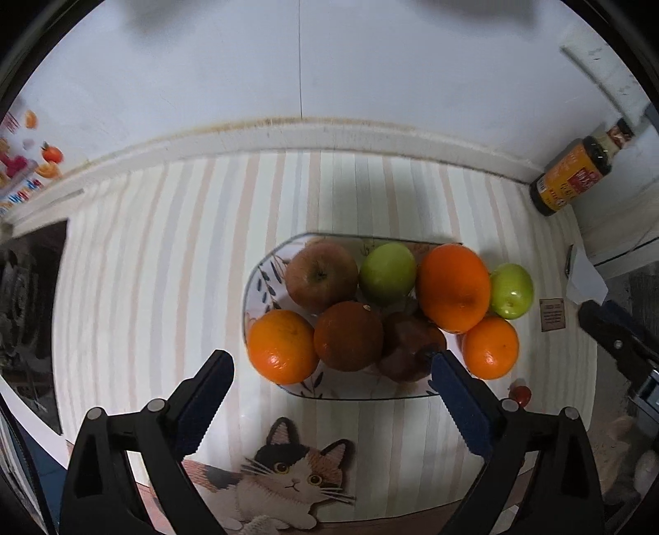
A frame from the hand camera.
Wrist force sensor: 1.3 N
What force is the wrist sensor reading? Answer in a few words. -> 1.3 N
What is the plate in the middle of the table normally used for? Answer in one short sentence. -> It is normally used for holding or serving food.
What's the additional depth of the green apple at (x=387, y=274) compared with the dark red fruit at (x=412, y=348) in m? Answer in a sentence. -> The green apple at (x=387, y=274) is 0.028 metres farther back.
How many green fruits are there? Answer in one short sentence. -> There are two green fruits.
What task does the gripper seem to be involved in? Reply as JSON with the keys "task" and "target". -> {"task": "picking up or arranging items", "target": "fruit"}
Give me the depth of pixel (x=502, y=218). In m, please. Answer in a sentence. -> It's 0.305 metres away.
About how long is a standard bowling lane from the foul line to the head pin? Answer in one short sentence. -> It is 60 feet long, or about 18.3 metres.
